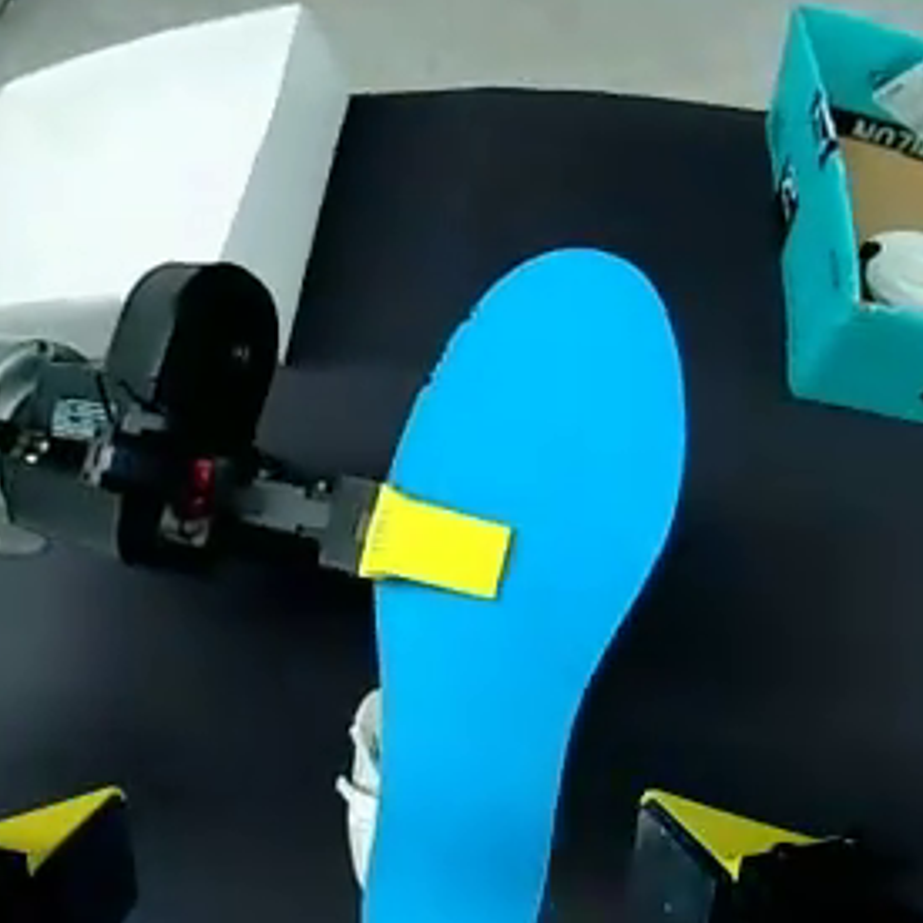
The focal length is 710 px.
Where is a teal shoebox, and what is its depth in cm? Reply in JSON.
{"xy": [897, 132], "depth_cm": 42.8}
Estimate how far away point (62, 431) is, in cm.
23.4
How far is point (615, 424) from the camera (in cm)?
20.3
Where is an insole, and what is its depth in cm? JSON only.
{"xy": [548, 424], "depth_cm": 20.9}
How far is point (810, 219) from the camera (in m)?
0.39
